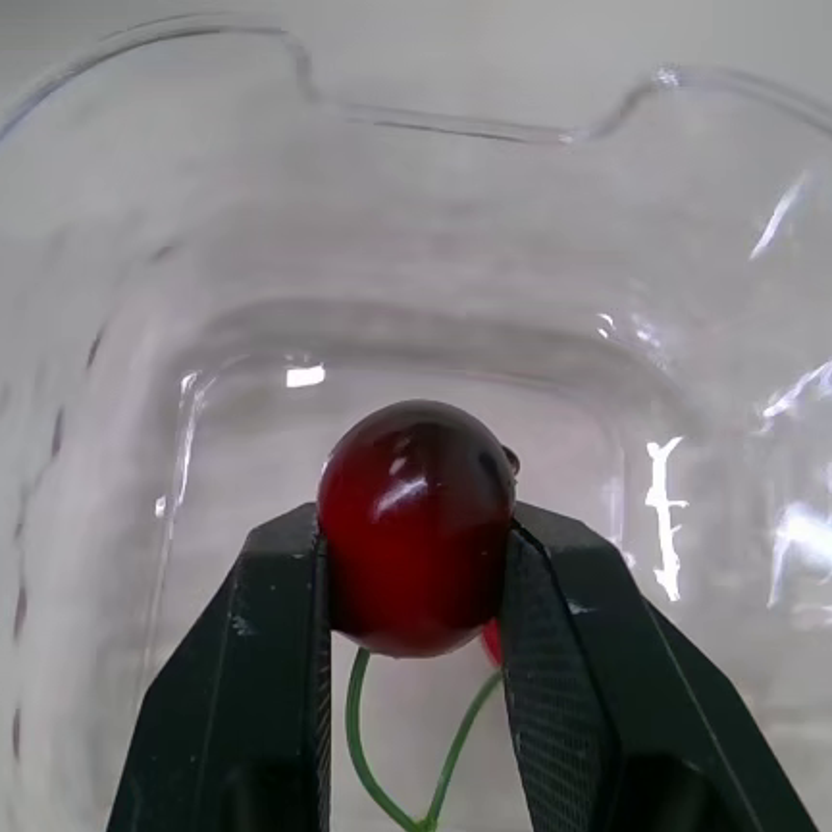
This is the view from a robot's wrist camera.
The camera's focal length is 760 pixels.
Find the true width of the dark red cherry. Approx. 2.2 cm.
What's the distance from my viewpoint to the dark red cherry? Approx. 8.3 cm.
